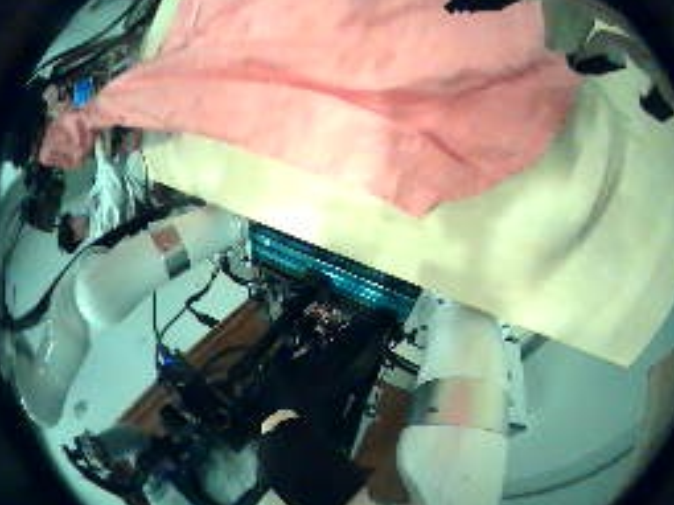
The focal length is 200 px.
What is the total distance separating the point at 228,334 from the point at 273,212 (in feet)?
5.07

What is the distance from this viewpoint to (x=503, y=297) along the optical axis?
0.521ft

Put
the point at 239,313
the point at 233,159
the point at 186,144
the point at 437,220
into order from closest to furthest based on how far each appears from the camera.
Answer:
the point at 437,220 < the point at 233,159 < the point at 186,144 < the point at 239,313

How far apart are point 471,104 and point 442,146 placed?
40mm

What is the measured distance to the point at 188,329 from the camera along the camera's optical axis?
1251 mm

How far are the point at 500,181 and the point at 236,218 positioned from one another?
1.285 feet

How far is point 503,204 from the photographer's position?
128 mm

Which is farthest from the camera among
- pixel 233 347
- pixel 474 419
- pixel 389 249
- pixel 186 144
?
pixel 233 347

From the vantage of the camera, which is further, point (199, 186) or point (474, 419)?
point (199, 186)

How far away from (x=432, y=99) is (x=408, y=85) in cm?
2.1

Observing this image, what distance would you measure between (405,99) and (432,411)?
9.30 inches

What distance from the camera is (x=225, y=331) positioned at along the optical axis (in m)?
1.40

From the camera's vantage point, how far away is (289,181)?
0.22 meters

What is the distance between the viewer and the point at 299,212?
234 mm

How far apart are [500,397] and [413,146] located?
217mm

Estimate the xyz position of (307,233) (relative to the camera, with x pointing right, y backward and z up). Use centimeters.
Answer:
(-3.6, -24.3, 2.3)

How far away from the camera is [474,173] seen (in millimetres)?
121

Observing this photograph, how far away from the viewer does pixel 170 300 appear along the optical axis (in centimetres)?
144.2

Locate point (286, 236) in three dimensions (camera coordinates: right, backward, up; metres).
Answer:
(-0.086, -0.336, 0.027)

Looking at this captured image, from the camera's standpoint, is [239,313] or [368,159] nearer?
[368,159]

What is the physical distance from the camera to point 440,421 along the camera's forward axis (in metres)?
0.11

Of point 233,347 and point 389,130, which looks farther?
point 233,347

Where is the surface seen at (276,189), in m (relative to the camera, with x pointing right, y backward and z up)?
(-0.075, -0.234, 0.078)
